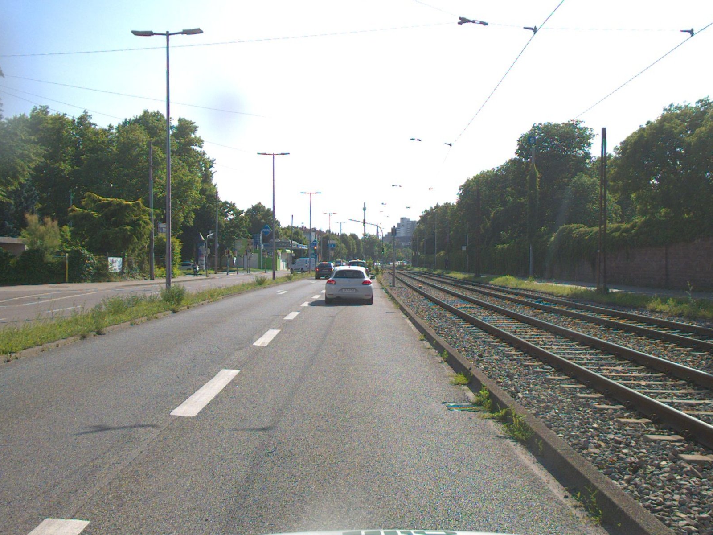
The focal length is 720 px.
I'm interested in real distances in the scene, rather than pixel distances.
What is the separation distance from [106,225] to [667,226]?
3980 cm

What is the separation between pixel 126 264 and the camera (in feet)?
179

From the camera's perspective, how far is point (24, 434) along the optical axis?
6.39m

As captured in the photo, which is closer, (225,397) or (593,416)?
(593,416)

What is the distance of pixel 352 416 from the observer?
23.8 feet

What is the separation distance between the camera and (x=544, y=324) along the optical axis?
16805mm

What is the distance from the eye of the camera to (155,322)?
17883 millimetres

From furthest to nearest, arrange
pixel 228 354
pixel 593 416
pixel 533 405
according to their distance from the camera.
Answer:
pixel 228 354 → pixel 533 405 → pixel 593 416

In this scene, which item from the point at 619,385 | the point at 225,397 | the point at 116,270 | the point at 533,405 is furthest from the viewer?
the point at 116,270

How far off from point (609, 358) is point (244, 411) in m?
6.62

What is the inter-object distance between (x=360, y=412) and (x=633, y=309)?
17510 mm

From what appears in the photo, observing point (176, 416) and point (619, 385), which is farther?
point (619, 385)

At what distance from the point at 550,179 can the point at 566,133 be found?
447 cm

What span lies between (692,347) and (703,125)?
837 inches

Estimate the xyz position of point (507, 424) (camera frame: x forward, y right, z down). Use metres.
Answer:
(6.95, 1.46, 1.44)

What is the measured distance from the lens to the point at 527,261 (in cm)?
6292

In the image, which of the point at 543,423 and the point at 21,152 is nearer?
the point at 543,423

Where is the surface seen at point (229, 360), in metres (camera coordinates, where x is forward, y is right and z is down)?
(11.08, -1.95, 1.37)

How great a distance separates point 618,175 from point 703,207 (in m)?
5.44

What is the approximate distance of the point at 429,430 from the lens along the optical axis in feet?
22.3

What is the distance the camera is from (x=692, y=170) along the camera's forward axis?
1190 inches

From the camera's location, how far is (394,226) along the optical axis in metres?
44.6

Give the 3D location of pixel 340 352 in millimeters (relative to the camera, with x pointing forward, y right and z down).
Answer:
(12422, -271, 1398)
